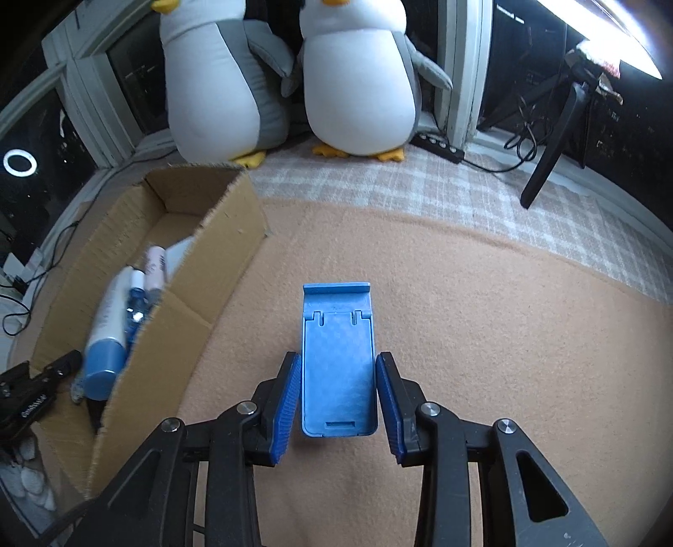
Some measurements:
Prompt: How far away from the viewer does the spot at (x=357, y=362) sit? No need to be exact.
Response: 11 cm

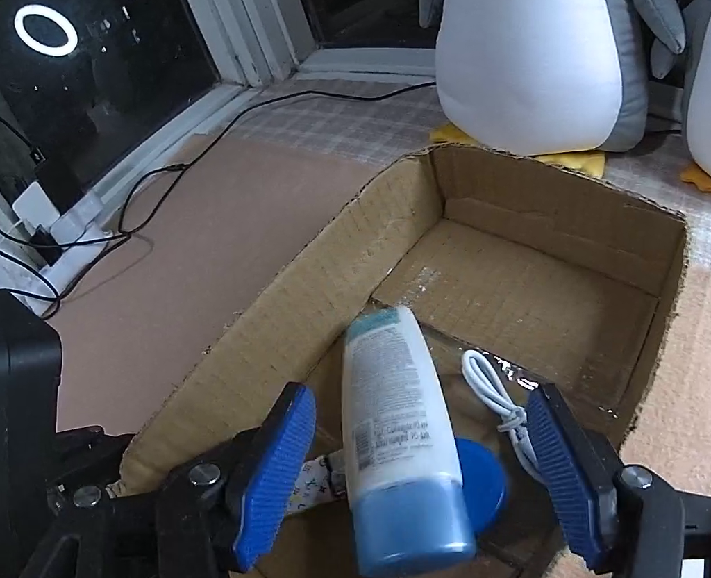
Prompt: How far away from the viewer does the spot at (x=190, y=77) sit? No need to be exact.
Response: 55 cm

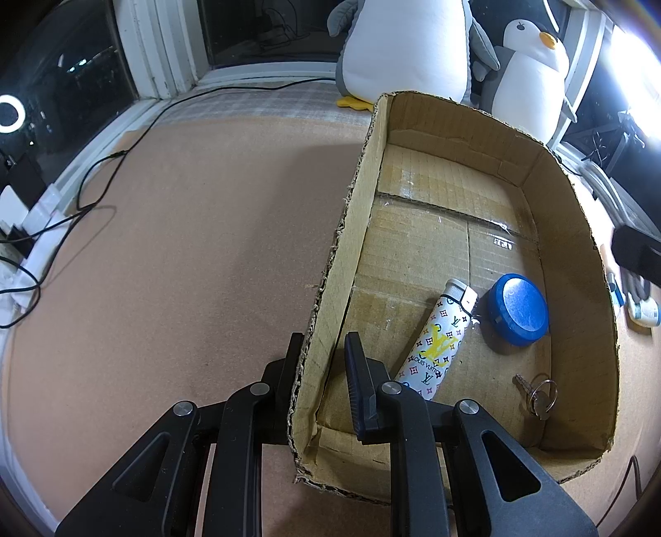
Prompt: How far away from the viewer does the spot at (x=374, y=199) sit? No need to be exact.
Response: 18 cm

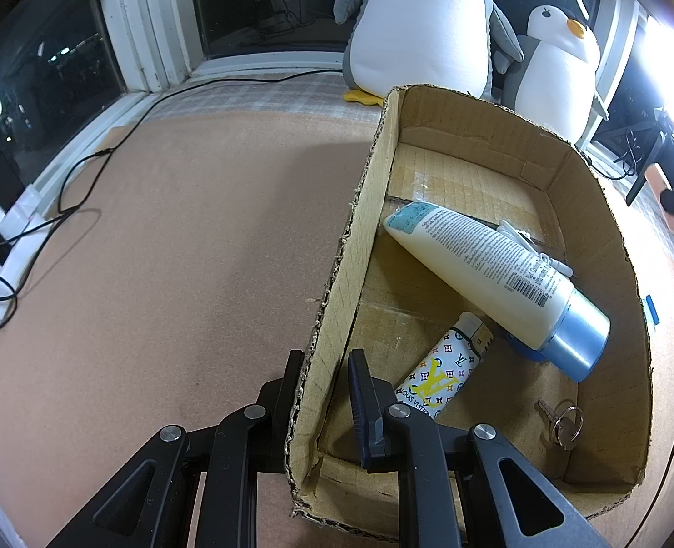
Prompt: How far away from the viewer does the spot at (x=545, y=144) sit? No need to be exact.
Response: 17 cm

